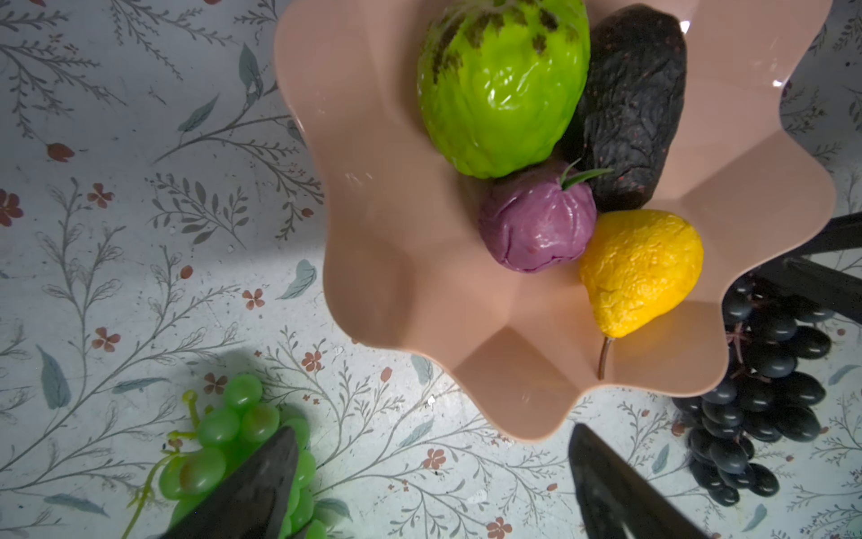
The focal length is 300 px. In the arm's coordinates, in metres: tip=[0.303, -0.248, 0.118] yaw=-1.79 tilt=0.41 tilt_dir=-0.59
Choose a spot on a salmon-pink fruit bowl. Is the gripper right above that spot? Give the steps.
Salmon-pink fruit bowl: at (420, 293)
Going straight down, the gripper lands at: (406, 337)
Offset right in the image: about 0.005 m
Offset up in the image: about 0.033 m
Image right, in the arm's axes = (cos(yaw), sin(yaw)) = (cos(-1.79), sin(-1.79)) = (-0.217, -0.976)
Image up, in the arm's axes = (-sin(yaw), cos(yaw)) = (0.976, -0.217)
Move = offset right * image right + offset up * image up = 0.005 * (-0.217, -0.976) + 0.033 * (0.976, -0.217) = (0.031, -0.012) m
New position = tip + move = (0.303, -0.248) + (0.031, -0.012) = (0.334, -0.260) m
Distance to move = sqrt(0.031^2 + (-0.012)^2) = 0.033 m
Lined up (within 0.02 m)? 0.033 >= 0.02, so no
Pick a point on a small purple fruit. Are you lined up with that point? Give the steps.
Small purple fruit: at (537, 214)
Going straight down, the gripper lands at: (406, 337)
Offset right in the image: about 0.056 m
Offset up in the image: about 0.069 m
Image right, in the arm's axes = (cos(yaw), sin(yaw)) = (cos(-1.79), sin(-1.79)) = (-0.217, -0.976)
Image up, in the arm's axes = (-sin(yaw), cos(yaw)) = (0.976, -0.217)
Move = offset right * image right + offset up * image up = 0.056 * (-0.217, -0.976) + 0.069 * (0.976, -0.217) = (0.055, -0.070) m
New position = tip + move = (0.303, -0.248) + (0.055, -0.070) = (0.358, -0.318) m
Distance to move = sqrt(0.055^2 + (-0.070)^2) = 0.089 m
Lined up (within 0.02 m)? 0.089 >= 0.02, so no
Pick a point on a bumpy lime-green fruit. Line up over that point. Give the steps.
Bumpy lime-green fruit: at (504, 59)
Going straight down, the gripper lands at: (406, 337)
Offset right in the image: about 0.030 m
Offset up in the image: about 0.118 m
Image right, in the arm's axes = (cos(yaw), sin(yaw)) = (cos(-1.79), sin(-1.79)) = (-0.217, -0.976)
Image up, in the arm's axes = (-sin(yaw), cos(yaw)) = (0.976, -0.217)
Move = offset right * image right + offset up * image up = 0.030 * (-0.217, -0.976) + 0.118 * (0.976, -0.217) = (0.109, -0.055) m
New position = tip + move = (0.303, -0.248) + (0.109, -0.055) = (0.412, -0.303) m
Distance to move = sqrt(0.109^2 + (-0.055)^2) = 0.122 m
Lined up before moving (within 0.02 m)? 0.122 >= 0.02, so no
